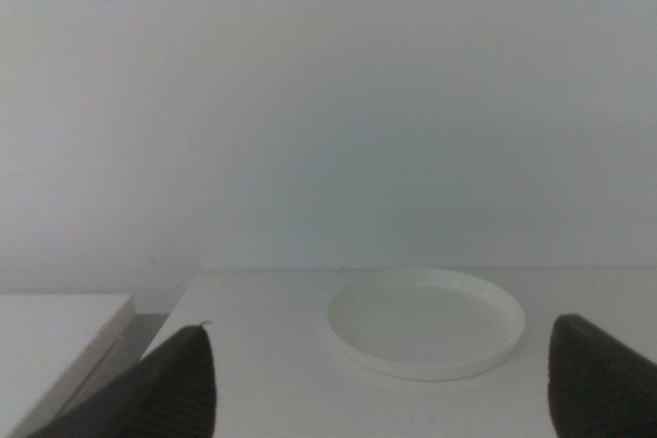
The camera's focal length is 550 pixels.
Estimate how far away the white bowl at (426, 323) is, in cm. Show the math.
Physical size ≈ 18.0 cm
Edges: (329, 325), (524, 325)
Size in pixels = 524 − 329 = 195 px
Distance = focal length × physical size / size in pixels = 550 × 18.0 / 195 = 50.8 cm
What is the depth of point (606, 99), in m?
0.591
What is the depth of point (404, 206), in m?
0.633
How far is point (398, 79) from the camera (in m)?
0.586
